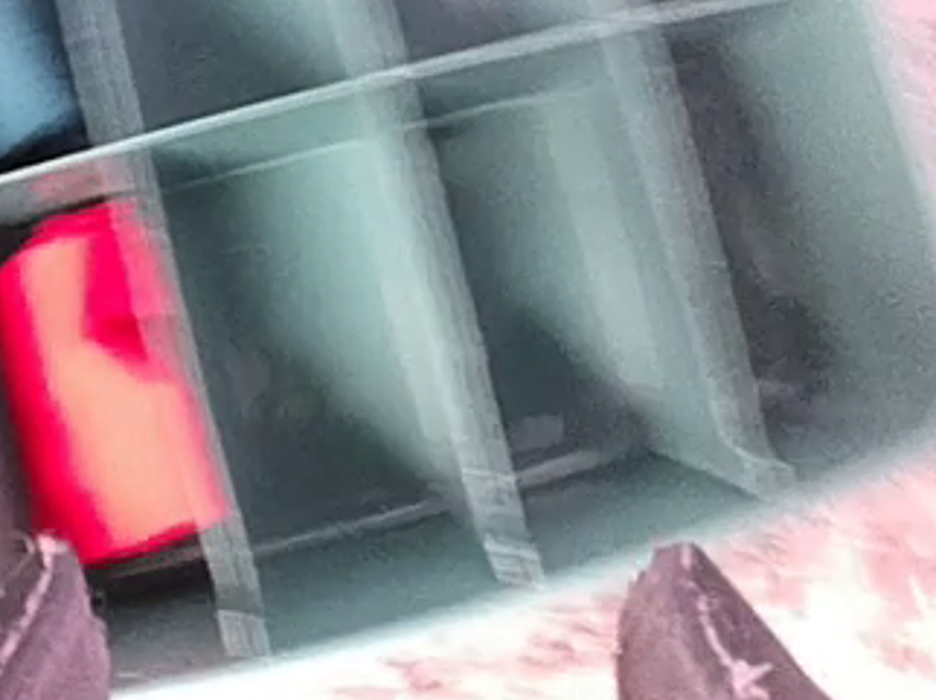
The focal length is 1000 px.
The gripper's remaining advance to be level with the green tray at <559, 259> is 7.2 inches.
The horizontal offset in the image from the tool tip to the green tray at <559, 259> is 2.2 inches to the right.
